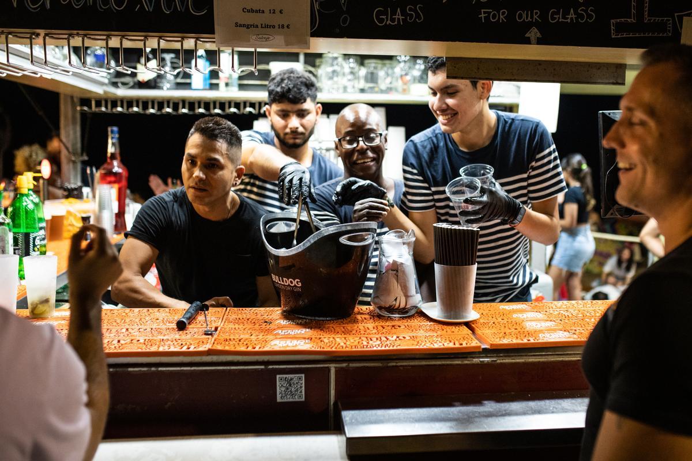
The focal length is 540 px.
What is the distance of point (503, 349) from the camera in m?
1.33

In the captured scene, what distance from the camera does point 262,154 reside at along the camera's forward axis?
2215mm

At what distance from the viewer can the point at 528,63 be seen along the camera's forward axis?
1.59m

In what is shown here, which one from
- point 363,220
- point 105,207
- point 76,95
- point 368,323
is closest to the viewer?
point 368,323

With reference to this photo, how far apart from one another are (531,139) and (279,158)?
0.98 metres

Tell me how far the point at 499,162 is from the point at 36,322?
1617 millimetres

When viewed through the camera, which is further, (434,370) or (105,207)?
(105,207)

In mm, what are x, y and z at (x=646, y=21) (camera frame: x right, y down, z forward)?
(834, -580, 1486)

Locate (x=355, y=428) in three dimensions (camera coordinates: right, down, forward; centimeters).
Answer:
(2, 43, 117)

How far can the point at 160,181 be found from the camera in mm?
4559

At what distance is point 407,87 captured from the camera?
4.11 m

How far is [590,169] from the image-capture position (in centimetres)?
545

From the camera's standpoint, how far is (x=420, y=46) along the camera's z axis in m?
1.47

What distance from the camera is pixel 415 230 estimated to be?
200cm

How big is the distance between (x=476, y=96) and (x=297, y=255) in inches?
41.4

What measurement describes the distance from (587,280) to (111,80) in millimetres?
4874

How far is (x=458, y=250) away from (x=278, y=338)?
0.51 meters

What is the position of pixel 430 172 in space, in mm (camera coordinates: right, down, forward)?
(325, -225, 2062)

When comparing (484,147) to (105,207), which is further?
(105,207)

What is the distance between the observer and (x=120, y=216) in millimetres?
3375

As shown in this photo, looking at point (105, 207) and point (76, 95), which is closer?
point (105, 207)

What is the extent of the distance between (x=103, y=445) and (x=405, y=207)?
1330 millimetres

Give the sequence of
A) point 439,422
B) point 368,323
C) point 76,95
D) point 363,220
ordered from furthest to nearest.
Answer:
point 76,95 > point 363,220 > point 368,323 > point 439,422
